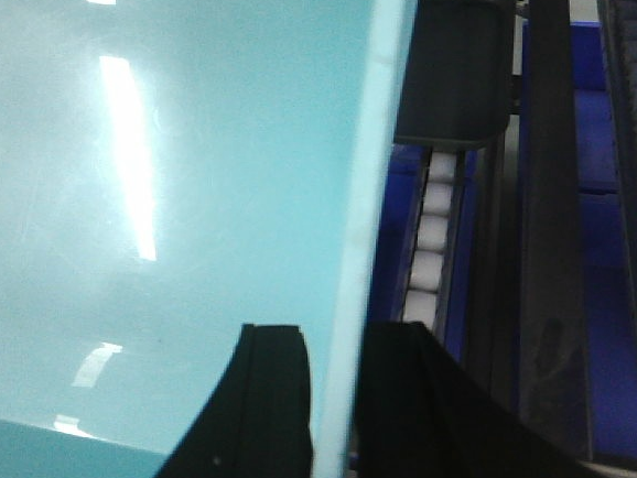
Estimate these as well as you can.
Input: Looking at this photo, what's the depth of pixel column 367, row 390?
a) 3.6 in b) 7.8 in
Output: a
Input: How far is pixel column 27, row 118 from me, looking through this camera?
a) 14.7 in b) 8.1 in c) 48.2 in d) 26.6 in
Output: b
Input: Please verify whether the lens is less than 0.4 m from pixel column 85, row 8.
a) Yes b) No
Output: a
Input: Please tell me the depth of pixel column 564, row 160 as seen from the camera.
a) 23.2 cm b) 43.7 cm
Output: b
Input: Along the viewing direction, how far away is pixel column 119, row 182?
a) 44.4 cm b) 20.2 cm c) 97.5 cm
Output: b
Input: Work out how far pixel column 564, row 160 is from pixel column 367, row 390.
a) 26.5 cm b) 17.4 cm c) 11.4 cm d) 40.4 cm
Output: d
